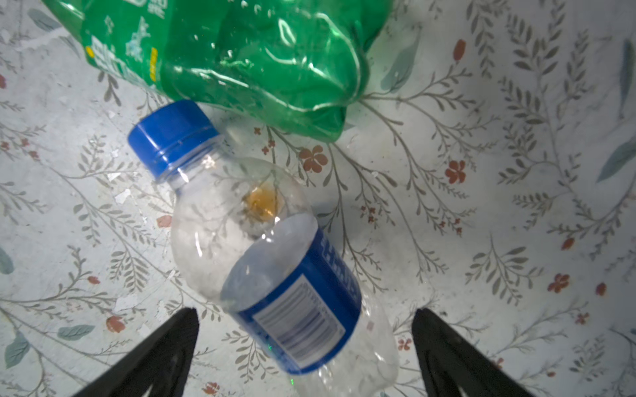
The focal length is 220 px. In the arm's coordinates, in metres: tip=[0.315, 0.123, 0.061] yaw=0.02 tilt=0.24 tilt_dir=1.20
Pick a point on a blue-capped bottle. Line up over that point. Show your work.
Blue-capped bottle: pixel (255, 254)
Where the gripper would land: (304, 321)
Offset right in the picture ≈ -0.018 m
Offset up in the picture ≈ 0.031 m
Picture right, in the arm's axes = (cos(yaw), sin(yaw)) = (cos(0.02), sin(0.02)) = (1.000, 0.020)
Picture up, in the arm's axes = (-sin(yaw), cos(yaw)) = (-0.020, 1.000)
Move = offset right × picture right + offset up × picture up = -0.018 × (1.000, 0.020) + 0.031 × (-0.020, 1.000) = (-0.019, 0.031) m
Target = tip + move = (0.315, 0.123) + (-0.019, 0.031) = (0.296, 0.154) m
Distance to move = √((-0.019)² + 0.031²) = 0.036 m
Lined up already (within 0.02 m)? 0.036 ≥ 0.02, so no
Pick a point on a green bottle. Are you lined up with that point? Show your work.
Green bottle: pixel (270, 60)
Where the gripper would land: (304, 321)
Offset right in the picture ≈ -0.010 m
Offset up in the picture ≈ 0.094 m
Picture right, in the arm's axes = (cos(yaw), sin(yaw)) = (cos(0.02), sin(0.02)) = (1.000, 0.020)
Picture up, in the arm's axes = (-sin(yaw), cos(yaw)) = (-0.020, 1.000)
Move = offset right × picture right + offset up × picture up = -0.010 × (1.000, 0.020) + 0.094 × (-0.020, 1.000) = (-0.012, 0.094) m
Target = tip + move = (0.315, 0.123) + (-0.012, 0.094) = (0.303, 0.217) m
Distance to move = √((-0.012)² + 0.094²) = 0.095 m
Lined up (within 0.02 m)? 0.095 ≥ 0.02, so no
